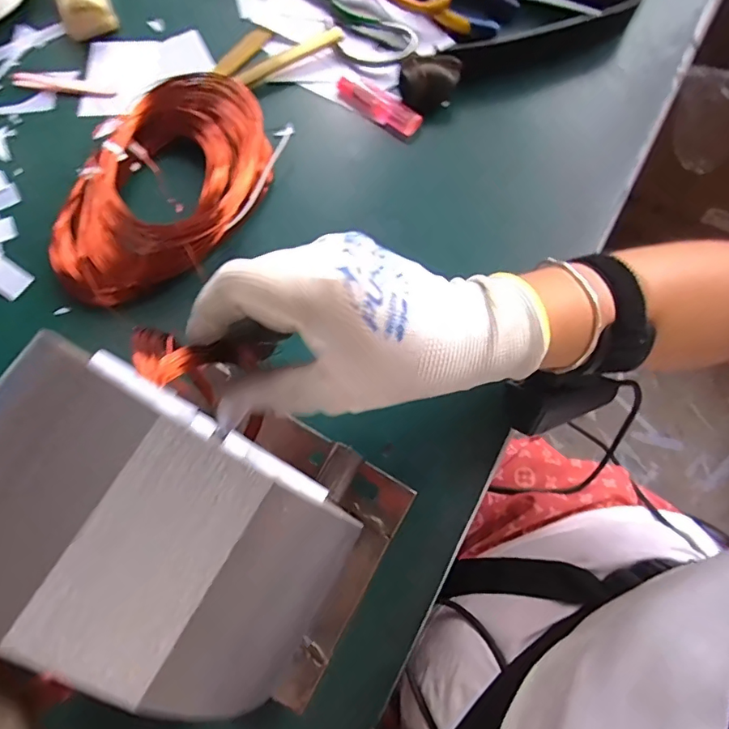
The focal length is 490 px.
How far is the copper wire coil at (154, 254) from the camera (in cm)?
37.8
